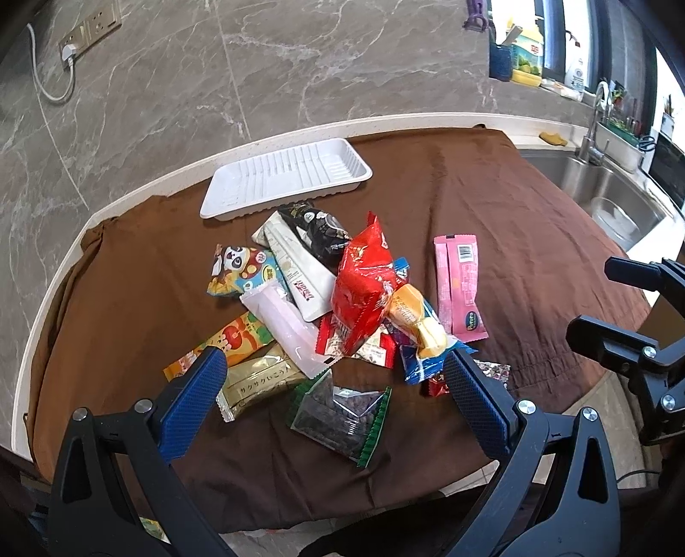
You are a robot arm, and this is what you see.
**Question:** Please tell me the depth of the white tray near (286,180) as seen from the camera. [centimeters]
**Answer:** 47.8 cm, roughly.

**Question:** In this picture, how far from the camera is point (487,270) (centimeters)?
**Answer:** The depth is 28.8 cm.

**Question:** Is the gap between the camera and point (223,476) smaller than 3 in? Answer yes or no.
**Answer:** no

